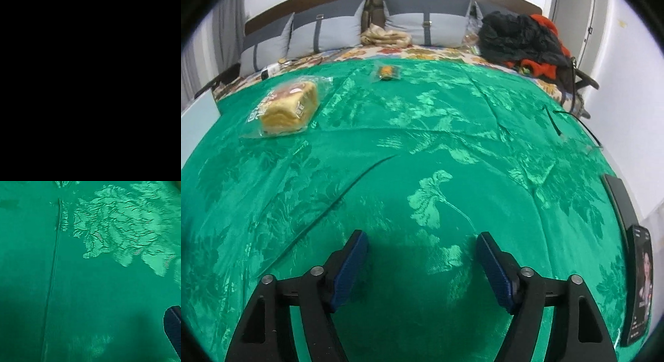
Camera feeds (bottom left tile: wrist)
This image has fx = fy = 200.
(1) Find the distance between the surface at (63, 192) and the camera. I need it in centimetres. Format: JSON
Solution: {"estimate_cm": 19.5}
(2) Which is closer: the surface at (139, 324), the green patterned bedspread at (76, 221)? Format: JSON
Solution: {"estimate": "surface at (139, 324)"}
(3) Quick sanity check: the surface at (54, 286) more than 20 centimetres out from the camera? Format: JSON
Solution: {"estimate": false}
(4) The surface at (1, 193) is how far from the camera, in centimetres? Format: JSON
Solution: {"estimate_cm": 18.8}
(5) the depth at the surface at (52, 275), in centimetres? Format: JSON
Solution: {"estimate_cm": 14.8}
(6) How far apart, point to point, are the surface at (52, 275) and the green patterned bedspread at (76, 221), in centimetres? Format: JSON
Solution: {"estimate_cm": 5.8}
